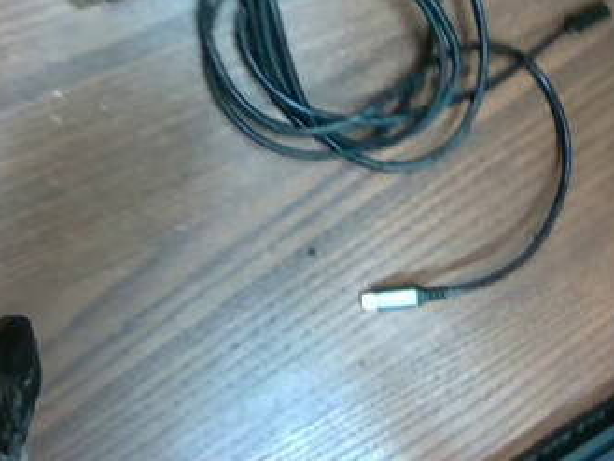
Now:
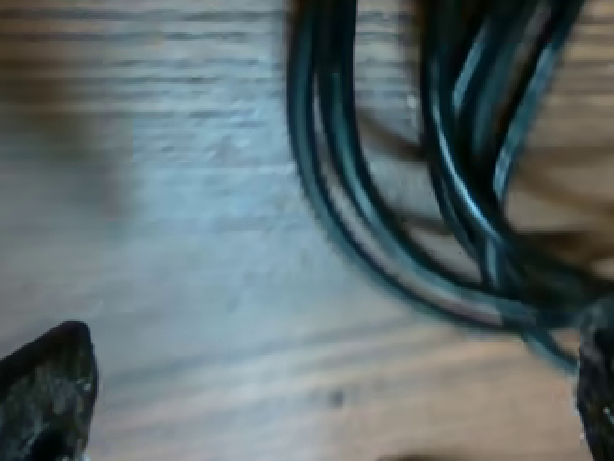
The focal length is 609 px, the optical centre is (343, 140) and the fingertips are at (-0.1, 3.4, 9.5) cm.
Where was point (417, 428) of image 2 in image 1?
[366, 263]
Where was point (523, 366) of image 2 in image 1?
[390, 200]
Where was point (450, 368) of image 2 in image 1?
[357, 214]
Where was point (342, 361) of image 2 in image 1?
[301, 224]
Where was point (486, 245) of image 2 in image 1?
[309, 119]
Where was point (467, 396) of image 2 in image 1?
[378, 231]
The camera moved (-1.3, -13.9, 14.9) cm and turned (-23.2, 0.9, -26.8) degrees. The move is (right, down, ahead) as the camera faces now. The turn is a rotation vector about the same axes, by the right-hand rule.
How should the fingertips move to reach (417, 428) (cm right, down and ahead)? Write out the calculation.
Match in image 1: (366, 263)
Lens distortion: small
With the camera's turn undone = (366, 263) rotated by (23.2, -0.9, 26.8) degrees = (356, 17)
Parallax in y = 17 - 428 = -411 px
Pixels from centre = 17 - 140 = -123 px
Depth = (focal length × move down - pixels from centre × move ahead) / parallax = (609 × (-13.9) - (-123) × 14.9) / (-411) = (-8465.1 - (-1832.7)) / (-411) = -6632.4 / (-411) = 16.1 cm
Right of the camera = (x - centre x) × depth / focal length = (417 - 343) × 16.1 / 609 = 2.0 cm
Down from the camera = (y - centre y) × depth / focal length = (428 - 140) × 16.1 / 609 = 7.6 cm
From the fingertips = (right, down, depth) - fingertips = (2.0, 7.6, 16.1) - (-0.1, 3.4, 9.5) = (2.1, 4.2, 6.6) cm
If I closed now, would that point be between the fingertips? no
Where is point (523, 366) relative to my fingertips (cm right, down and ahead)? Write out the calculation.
Match in image 1: (390, 200)
Lens distortion: small
With the camera's turn undone = (390, 200) rotated by (23.2, -0.9, 26.8) degrees = (408, -30)
Parallax in y = -30 - 366 = -396 px
Pixels from centre = -30 - 140 = -170 px
Depth = (focal length × move down - pixels from centre × move ahead) / parallax = (609 × (-13.9) - (-170) × 14.9) / (-396) = (-8465.1 - (-2533)) / (-396) = -5932.1 / (-396) = 15.0 cm
Right of the camera = (x - centre x) × depth / focal length = (523 - 343) × 15.0 / 609 = 4.4 cm
Down from the camera = (y - centre y) × depth / focal length = (366 - 140) × 15.0 / 609 = 5.6 cm
From the fingertips = (right, down, depth) - fingertips = (4.4, 5.6, 15.0) - (-0.1, 3.4, 9.5) = (4.5, 2.2, 5.5) cm
If I closed now, would that point be between the fingertips? no
